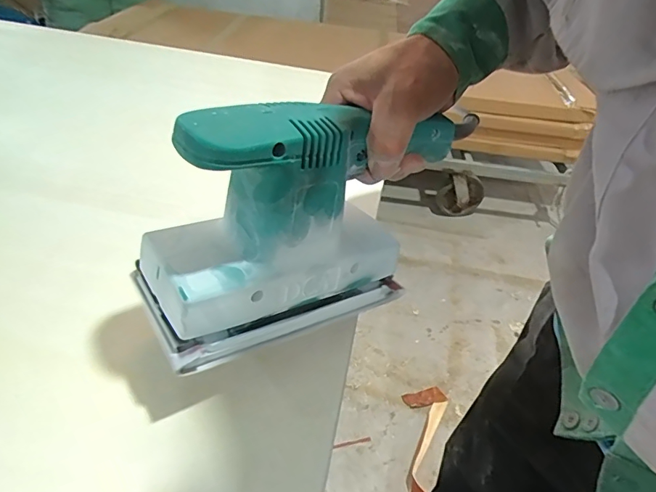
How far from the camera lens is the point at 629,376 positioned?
240mm

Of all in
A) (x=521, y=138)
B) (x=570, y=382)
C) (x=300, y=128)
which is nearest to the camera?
(x=300, y=128)

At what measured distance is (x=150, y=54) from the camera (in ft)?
2.47

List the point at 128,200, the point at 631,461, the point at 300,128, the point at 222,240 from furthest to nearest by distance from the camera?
the point at 128,200, the point at 631,461, the point at 222,240, the point at 300,128

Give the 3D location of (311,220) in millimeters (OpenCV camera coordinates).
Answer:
(-10, -16, 289)

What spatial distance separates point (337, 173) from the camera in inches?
11.10

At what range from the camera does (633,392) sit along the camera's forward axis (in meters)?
0.24

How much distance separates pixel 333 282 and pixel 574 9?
210 millimetres

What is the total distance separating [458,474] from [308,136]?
2.137 ft

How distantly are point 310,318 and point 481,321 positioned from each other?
52.26 inches

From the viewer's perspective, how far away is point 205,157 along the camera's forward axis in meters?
0.23

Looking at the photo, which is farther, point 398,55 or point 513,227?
point 513,227

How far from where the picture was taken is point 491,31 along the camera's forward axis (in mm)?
318

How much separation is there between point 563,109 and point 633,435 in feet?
5.98

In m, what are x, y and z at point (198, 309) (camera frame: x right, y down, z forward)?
(-0.075, 0.037, 0.262)

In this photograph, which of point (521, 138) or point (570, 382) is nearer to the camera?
point (570, 382)

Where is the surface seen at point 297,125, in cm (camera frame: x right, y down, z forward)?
(-1.8, -6.9, 26.1)

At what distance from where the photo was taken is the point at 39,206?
0.43m

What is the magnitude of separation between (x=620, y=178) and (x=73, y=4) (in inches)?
106.15

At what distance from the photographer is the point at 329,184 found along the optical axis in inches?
11.15

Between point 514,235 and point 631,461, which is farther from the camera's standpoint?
point 514,235

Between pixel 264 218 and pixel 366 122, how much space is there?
0.09 meters

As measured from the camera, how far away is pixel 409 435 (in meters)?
1.18
